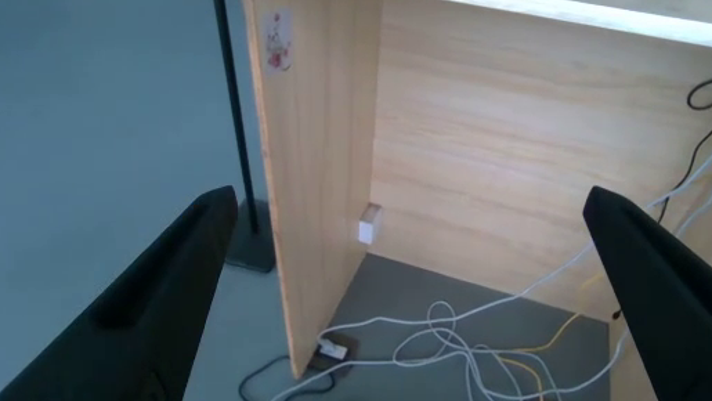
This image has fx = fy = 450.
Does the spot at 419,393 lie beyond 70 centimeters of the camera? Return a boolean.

True

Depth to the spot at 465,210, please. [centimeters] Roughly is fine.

119 centimeters.

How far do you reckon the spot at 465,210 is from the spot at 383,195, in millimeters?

222 millimeters.

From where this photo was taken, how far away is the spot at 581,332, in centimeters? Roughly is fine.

121 centimeters.

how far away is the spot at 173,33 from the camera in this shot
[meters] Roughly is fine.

2.36 meters.

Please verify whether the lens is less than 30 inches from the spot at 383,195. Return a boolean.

False

